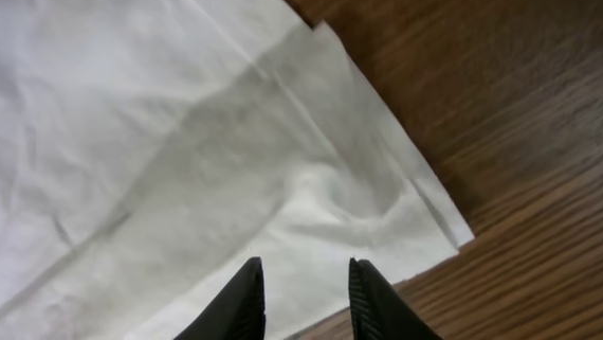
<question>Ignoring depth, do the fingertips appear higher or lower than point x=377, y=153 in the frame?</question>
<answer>In the frame, the fingertips appear lower than point x=377, y=153.</answer>
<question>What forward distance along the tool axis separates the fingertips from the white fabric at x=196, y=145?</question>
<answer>The white fabric at x=196, y=145 is 0.06 m ahead.</answer>
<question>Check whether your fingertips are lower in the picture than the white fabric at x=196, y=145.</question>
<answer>Yes.</answer>
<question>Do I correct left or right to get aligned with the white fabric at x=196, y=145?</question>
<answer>Left.</answer>
